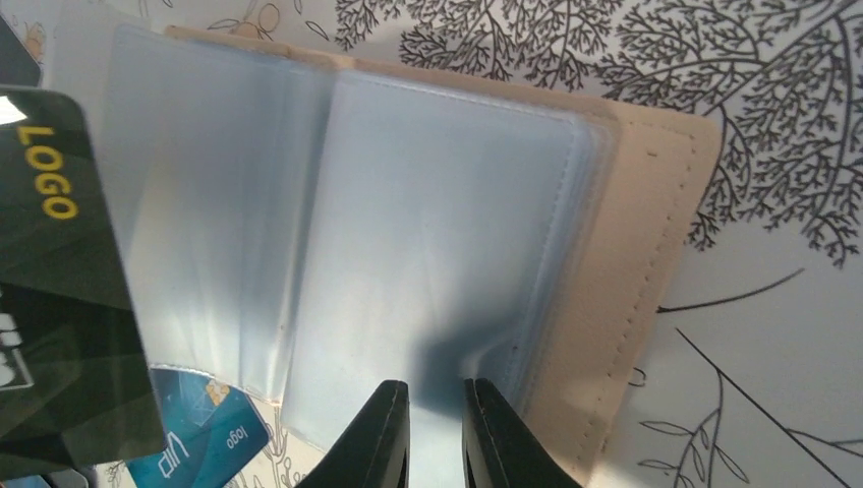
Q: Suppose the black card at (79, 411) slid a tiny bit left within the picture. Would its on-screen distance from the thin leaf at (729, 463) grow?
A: yes
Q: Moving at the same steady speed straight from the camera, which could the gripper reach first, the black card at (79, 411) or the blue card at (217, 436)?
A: the black card
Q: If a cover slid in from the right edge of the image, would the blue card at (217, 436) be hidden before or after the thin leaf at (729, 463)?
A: after
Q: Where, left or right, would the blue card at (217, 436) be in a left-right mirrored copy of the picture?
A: right
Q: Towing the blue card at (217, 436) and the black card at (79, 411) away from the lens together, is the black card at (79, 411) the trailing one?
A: yes
